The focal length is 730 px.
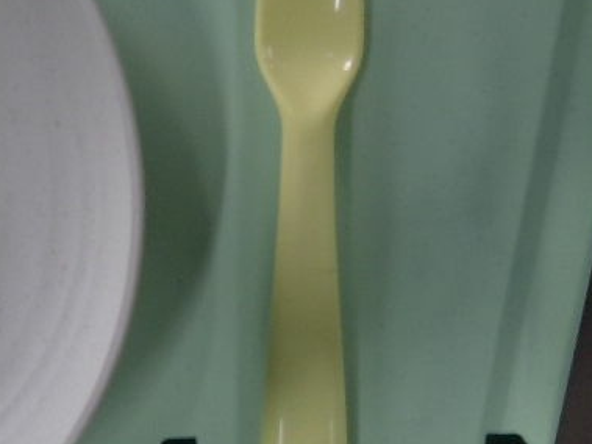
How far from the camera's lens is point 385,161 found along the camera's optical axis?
0.180m

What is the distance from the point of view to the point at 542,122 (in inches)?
7.03

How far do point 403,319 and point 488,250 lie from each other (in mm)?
27

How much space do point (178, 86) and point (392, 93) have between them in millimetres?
52

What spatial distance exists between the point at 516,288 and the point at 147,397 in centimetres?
9.8

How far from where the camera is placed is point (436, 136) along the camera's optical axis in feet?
0.588

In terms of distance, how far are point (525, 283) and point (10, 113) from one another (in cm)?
13.4

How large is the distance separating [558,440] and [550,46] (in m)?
0.100

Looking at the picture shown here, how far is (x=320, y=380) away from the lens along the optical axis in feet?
0.600

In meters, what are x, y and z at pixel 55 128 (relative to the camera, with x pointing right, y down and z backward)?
(-0.058, -0.022, -0.173)

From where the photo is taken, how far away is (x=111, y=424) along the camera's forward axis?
0.187m

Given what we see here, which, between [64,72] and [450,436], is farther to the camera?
[450,436]

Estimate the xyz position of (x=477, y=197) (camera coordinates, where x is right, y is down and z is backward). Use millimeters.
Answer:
(45, -6, -181)

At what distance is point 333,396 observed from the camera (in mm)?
183

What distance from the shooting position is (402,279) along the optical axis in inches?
7.24

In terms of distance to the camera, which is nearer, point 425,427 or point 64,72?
point 64,72

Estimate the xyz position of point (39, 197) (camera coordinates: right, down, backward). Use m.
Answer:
(-0.063, -0.006, -0.177)

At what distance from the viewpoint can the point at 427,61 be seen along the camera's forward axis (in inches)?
6.97

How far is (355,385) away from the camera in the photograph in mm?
187

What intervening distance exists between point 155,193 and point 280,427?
6.7 cm
